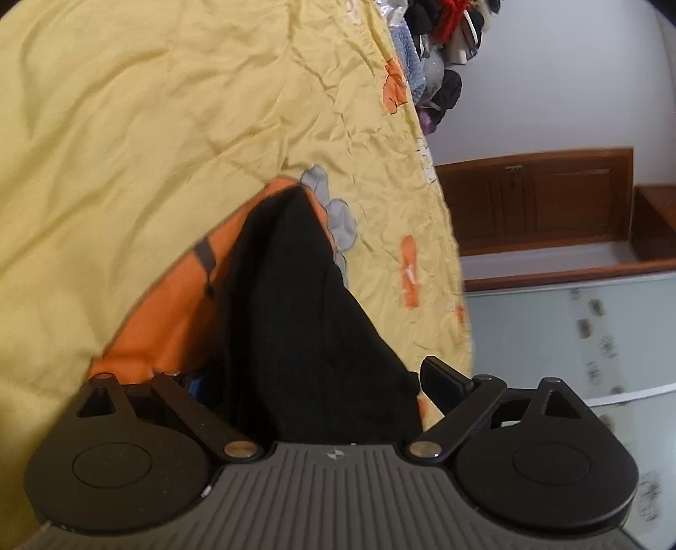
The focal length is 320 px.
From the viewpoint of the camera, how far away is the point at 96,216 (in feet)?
0.288

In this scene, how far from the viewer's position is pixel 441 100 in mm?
1753

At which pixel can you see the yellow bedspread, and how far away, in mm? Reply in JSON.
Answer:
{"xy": [148, 127], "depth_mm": 105}

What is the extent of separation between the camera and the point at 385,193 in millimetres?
351

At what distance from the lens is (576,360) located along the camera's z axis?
1.057m

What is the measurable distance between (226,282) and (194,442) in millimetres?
87

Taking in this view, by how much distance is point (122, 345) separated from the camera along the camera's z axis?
9.6cm

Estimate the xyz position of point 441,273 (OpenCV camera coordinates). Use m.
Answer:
(0.214, -0.020, 0.600)

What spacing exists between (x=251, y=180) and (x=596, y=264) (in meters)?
3.007

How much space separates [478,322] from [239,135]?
1586 millimetres

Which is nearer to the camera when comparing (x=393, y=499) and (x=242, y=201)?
(x=393, y=499)

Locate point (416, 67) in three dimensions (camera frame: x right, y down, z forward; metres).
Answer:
(0.244, -0.632, 0.738)

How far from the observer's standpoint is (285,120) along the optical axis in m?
0.189

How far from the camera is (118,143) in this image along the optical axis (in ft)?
0.306

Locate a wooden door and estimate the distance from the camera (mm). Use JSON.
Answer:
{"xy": [550, 198], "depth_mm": 2113}

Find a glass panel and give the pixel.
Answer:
[570, 338]

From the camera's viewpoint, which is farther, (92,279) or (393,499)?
(92,279)

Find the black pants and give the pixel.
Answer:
[304,312]

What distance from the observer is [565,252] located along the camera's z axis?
7.420 feet

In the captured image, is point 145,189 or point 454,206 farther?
point 454,206

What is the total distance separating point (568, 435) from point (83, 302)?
0.489ft
